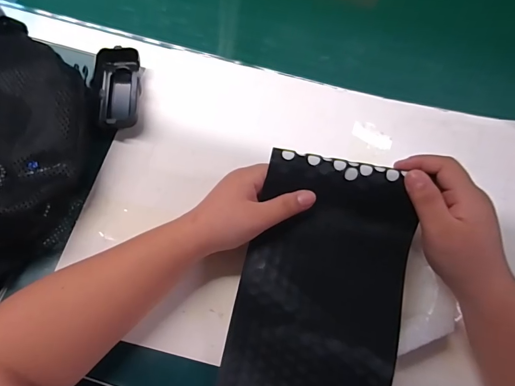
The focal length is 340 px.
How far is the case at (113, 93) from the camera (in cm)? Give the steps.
Opposite edges: (119, 46), (114, 129)
Real size ≈ 9.6 cm
Apparent size = √((119 − 114)² + (129 − 46)²) = 83 px
Distance from the camera = focal length × real size / apparent size = 340 × 9.6 / 83 = 39.3 cm
